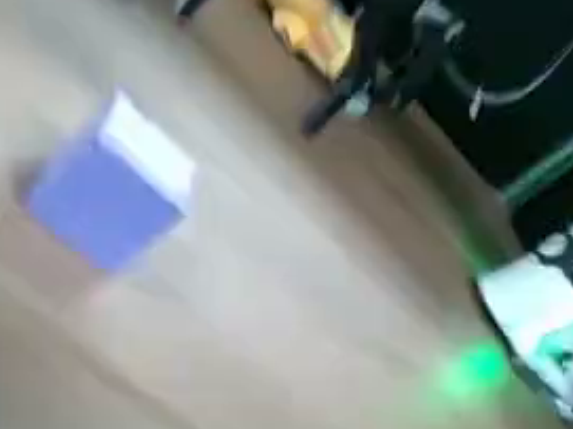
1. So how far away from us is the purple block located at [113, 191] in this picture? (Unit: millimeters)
422 mm
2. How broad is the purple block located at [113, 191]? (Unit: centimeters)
7.9 cm
